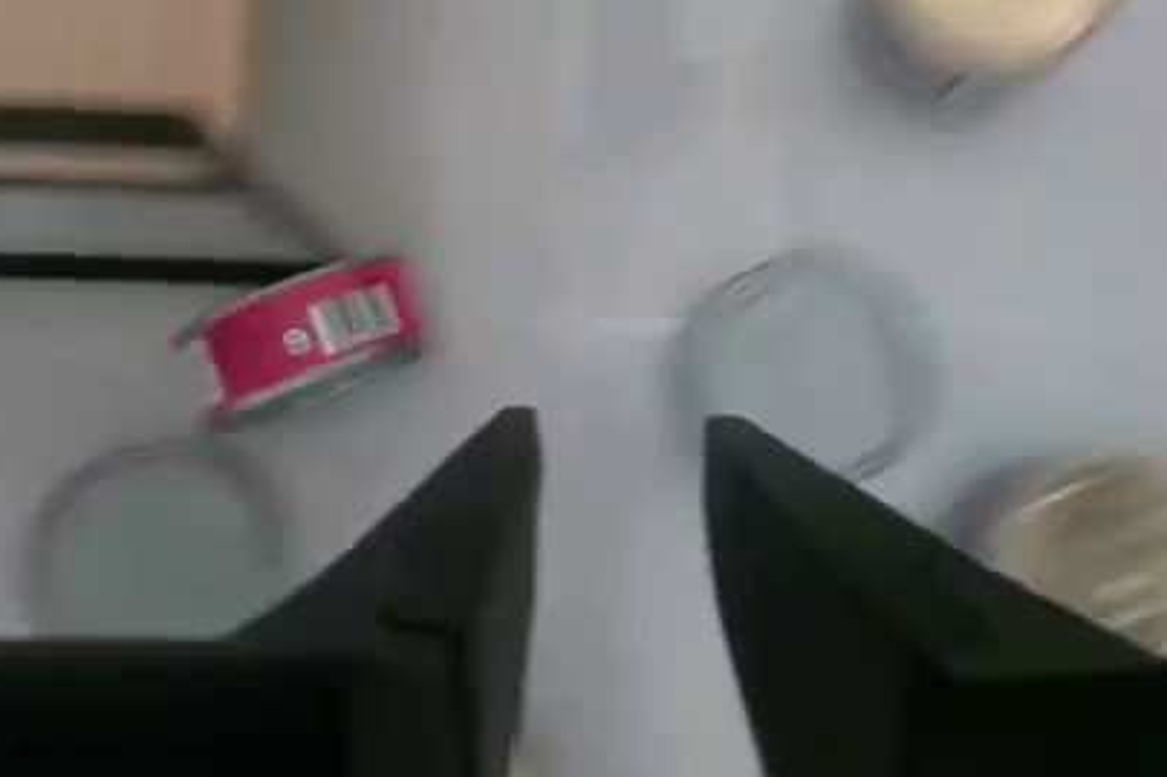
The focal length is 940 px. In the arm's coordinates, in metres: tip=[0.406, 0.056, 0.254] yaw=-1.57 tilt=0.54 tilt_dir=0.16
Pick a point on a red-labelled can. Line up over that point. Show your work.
Red-labelled can: pixel (322, 330)
Spot straight below the gripper: (633, 453)
Offset right in the image ≈ -0.095 m
Offset up in the image ≈ 0.037 m
Image right, in the arm's axes = (cos(yaw), sin(yaw)) = (cos(-1.57), sin(-1.57)) = (0.001, -1.000)
Image up, in the arm's axes = (-sin(yaw), cos(yaw)) = (1.000, 0.001)
Move = offset right × image right + offset up × image up = -0.095 × (0.001, -1.000) + 0.037 × (1.000, 0.001) = (0.037, 0.095) m
Target = tip + move = (0.406, 0.056) + (0.037, 0.095) = (0.443, 0.151) m
Distance to move = √(0.037² + 0.095²) = 0.102 m
Lined up before moving (within 0.02 m)? 0.102 ≥ 0.02, so no
